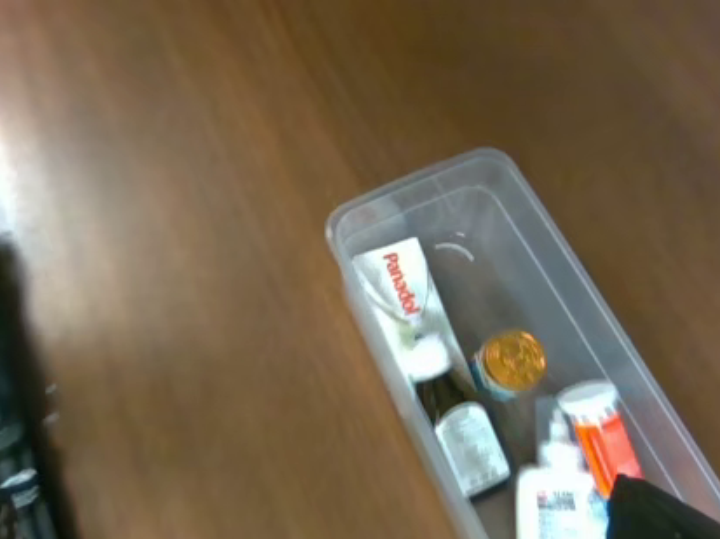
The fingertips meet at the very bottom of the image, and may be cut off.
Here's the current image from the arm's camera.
The camera is separated from the dark bottle by 36.6 cm.
The side of the gripper that the dark bottle is on is the right.
Along where the gripper points, the separation between its tips and the gold-lidded jar is 25.9 cm.
